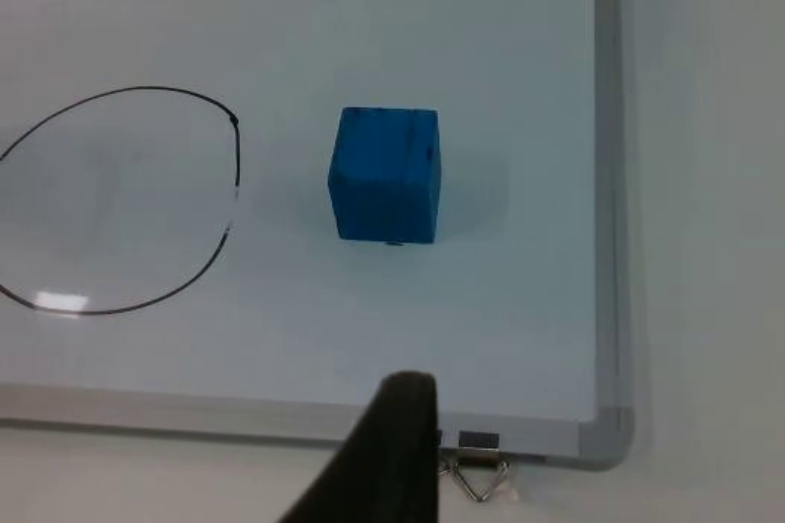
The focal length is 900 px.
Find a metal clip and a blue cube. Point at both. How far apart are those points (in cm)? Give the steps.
Metal clip: pixel (477, 464), depth ≈ 40.3 cm
Blue cube: pixel (385, 176), depth ≈ 43.5 cm
Gap across the image ≈ 13.5 cm
Depth gap = 43.5 − 40.3 = 3.2 cm
Total distance = √(gap across the image² + depth gap²) = √(13.5² + 3.2²) = 13.9 cm
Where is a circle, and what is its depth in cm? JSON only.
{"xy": [121, 198], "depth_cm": 49.8}
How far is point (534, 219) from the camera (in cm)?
48.4
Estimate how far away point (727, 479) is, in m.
0.40
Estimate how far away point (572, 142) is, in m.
0.52
